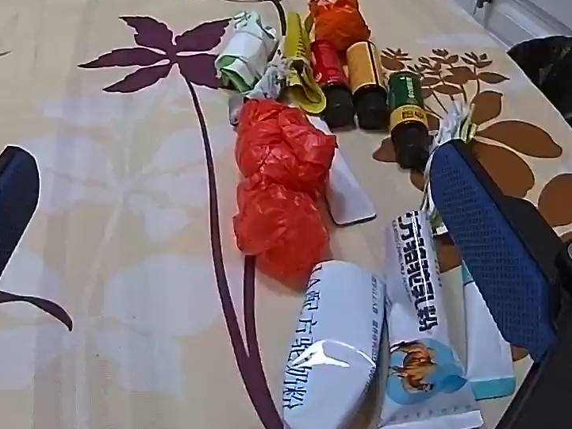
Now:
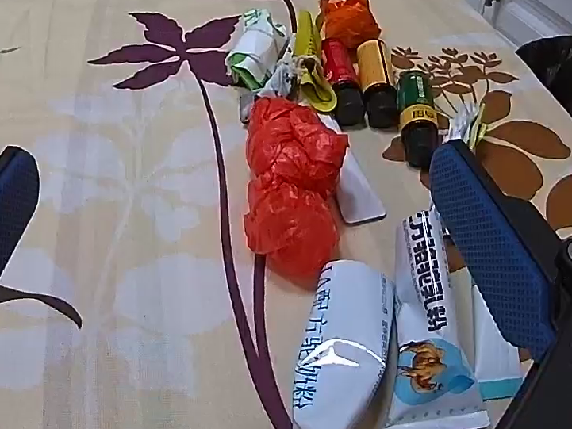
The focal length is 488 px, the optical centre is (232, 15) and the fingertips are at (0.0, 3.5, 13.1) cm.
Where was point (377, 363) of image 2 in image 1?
[367, 363]
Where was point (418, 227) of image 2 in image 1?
[408, 227]
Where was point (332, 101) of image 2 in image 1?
[321, 102]
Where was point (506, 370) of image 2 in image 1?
[499, 369]
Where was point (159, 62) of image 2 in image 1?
[149, 65]
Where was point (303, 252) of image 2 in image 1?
[292, 253]
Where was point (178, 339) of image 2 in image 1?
[168, 340]
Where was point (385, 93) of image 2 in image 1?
[375, 94]
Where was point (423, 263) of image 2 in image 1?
[413, 263]
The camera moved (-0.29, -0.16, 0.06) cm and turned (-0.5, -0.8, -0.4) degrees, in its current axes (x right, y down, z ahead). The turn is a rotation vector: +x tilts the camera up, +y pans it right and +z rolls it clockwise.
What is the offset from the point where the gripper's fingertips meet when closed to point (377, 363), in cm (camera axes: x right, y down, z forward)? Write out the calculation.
Same point in image 1: (367, 363)
Lens distortion: too large to triangulate
Depth by eye ≈ 14.0 cm
Right of the camera ≈ 5.3 cm
Down from the camera ≈ 12.8 cm
Offset = (right, down, depth) − fingertips = (5.3, 12.8, 14.0) − (0.0, 3.5, 13.1) = (5.3, 9.3, 0.9) cm
Between the fingers? no
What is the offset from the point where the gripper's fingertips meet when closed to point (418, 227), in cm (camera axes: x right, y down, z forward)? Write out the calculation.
Same point in image 1: (408, 227)
Lens distortion: too large to triangulate
Depth by eye ≈ 18.6 cm
Right of the camera ≈ 8.0 cm
Down from the camera ≈ 9.1 cm
Offset = (right, down, depth) − fingertips = (8.0, 9.1, 18.6) − (0.0, 3.5, 13.1) = (8.0, 5.6, 5.5) cm
Between the fingers? no
